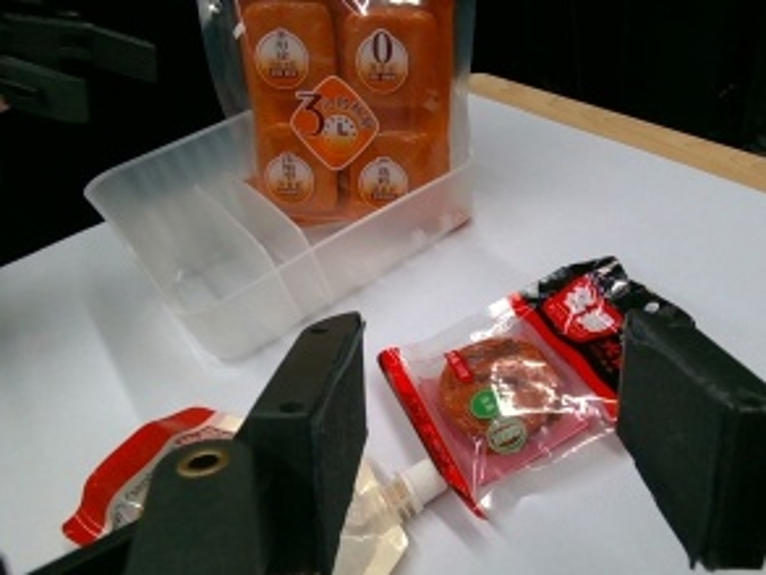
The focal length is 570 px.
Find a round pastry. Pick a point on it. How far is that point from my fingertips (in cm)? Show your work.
Where the fingertips would meet: pixel (490, 346), depth ≈ 11.2 cm
Round pastry: pixel (498, 377), depth ≈ 28.4 cm
Ahead = object depth − fingertip depth = 28.4 − 11.2 = 17.2 cm
Right of the fingertips ≈ 1.7 cm
Down from the fingertips ≈ 2.5 cm
Straight-line distance = √(ahead² + right² + down²) = √(17.2² + 1.7² + 2.5²) = 17.5 cm
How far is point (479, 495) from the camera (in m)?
0.255
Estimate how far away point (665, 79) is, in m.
1.550
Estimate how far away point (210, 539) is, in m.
0.055
